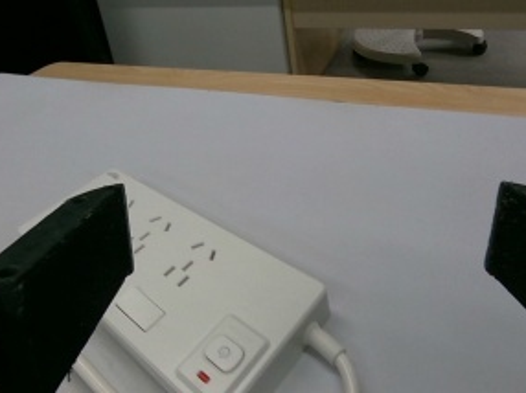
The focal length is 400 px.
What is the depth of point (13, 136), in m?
0.457
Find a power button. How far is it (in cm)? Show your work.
Location: (223, 351)
Endpoints: (212, 341), (237, 366)
Size in the image = sqrt((237 - 212)**2 + (366 - 341)**2) = 35 px
Real size ~ 1.7 cm
Distance from the camera = focal length * real size / size in the image = 400 * 1.7 / 35 = 19.4 cm
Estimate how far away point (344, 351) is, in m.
0.200
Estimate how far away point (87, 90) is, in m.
0.537
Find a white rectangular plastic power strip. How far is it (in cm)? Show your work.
Location: (216, 307)
Endpoints: (141, 365), (218, 226)
Size in the image = sqrt((218 - 141)**2 + (365 - 226)**2) = 159 px
Real size ~ 9.1 cm
Distance from the camera = focal length * real size / size in the image = 400 * 9.1 / 159 = 22.9 cm
